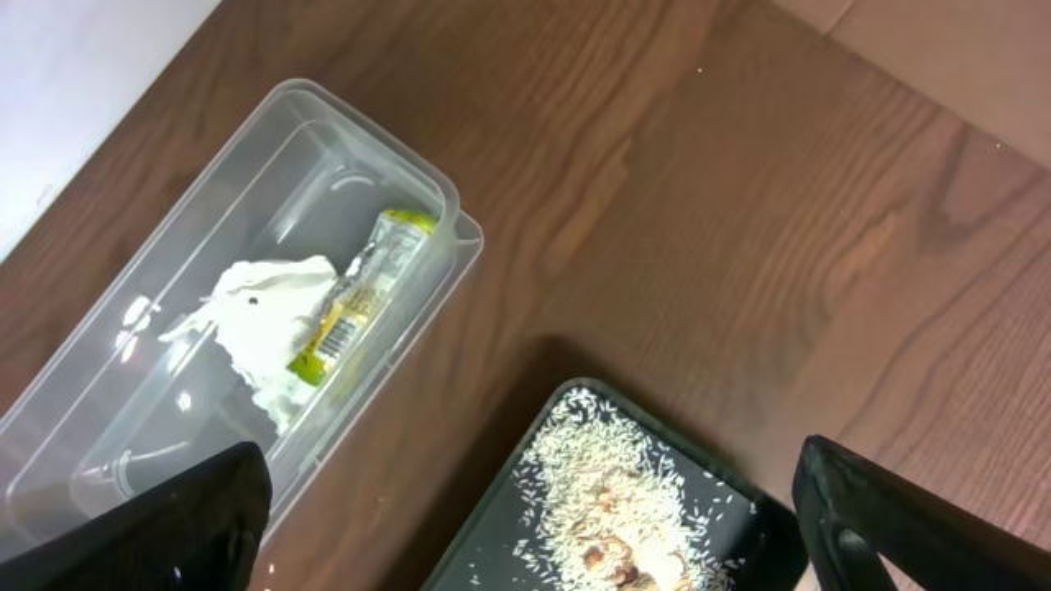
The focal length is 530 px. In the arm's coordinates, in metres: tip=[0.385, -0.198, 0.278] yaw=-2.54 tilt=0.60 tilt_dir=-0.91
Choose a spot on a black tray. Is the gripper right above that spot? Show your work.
Black tray: pixel (752, 534)
Where the gripper would land: (538, 411)
Offset right in the picture ~ 0.146 m
Offset up in the picture ~ -0.082 m
Picture right, in the arm's axes = (cos(yaw), sin(yaw)) = (cos(-2.54), sin(-2.54)) = (-0.824, -0.566)
Picture up, in the arm's axes = (-sin(yaw), cos(yaw)) = (0.566, -0.824)
Move = offset right * picture right + offset up * picture up = 0.146 * (-0.824, -0.566) + (-0.082) * (0.566, -0.824) = (-0.167, -0.015) m
New position = tip + move = (0.385, -0.198) + (-0.167, -0.015) = (0.218, -0.213) m
Distance to move = sqrt((-0.167)**2 + (-0.015)**2) = 0.168 m
Lined up (within 0.02 m)? 0.168 >= 0.02, so no
